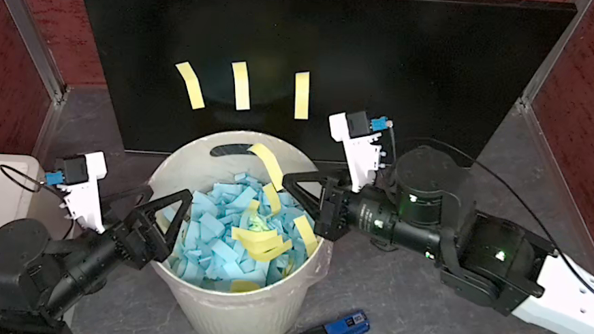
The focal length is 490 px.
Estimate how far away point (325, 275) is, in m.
0.674
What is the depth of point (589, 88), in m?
1.046
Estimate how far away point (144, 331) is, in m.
0.861
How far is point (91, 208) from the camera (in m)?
0.553
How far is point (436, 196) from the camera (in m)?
0.456
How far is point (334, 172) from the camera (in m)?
0.574
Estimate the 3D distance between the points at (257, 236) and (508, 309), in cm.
35.8
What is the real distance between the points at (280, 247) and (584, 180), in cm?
75.7
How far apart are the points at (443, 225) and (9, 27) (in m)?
0.996
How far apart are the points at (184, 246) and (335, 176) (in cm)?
30.4
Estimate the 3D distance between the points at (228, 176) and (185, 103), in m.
0.160
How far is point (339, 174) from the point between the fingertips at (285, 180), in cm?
8.4
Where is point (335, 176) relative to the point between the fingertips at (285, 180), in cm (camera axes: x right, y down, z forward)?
5.6, -1.0, -6.3
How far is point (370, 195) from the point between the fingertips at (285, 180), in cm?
12.2
